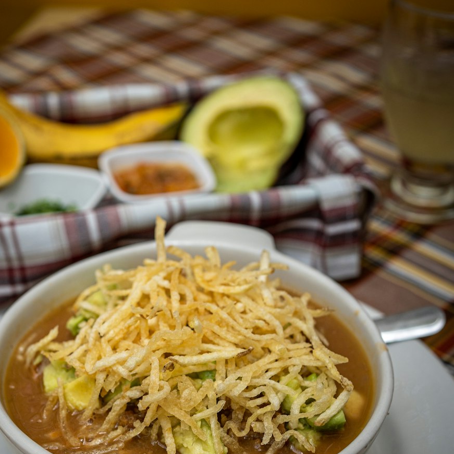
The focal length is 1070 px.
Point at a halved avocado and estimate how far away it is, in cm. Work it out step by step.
Position in the image: (247, 131)
Edges: (211, 162), (294, 89)
Size in pixels = √((294 - 211)² + (162 - 89)²) = 111 px
Physical size ≈ 6.7 cm
Depth = focal length · physical size / size in pixels = 1070 · 6.7 / 111 = 64.6 cm
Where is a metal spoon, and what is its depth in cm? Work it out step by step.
Position in the image: (411, 323)
Edges: (380, 331), (444, 317)
Size in pixels = √((444 - 380)² + (331 - 317)²) = 66 px
Physical size ≈ 2.9 cm
Depth = focal length · physical size / size in pixels = 1070 · 2.9 / 66 = 47.0 cm
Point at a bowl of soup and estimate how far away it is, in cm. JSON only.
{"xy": [188, 388], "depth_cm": 39.2}
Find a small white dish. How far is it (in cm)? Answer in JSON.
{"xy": [48, 188], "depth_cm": 62.6}
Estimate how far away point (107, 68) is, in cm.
78.0
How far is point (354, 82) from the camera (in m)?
0.752
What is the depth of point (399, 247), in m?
0.585
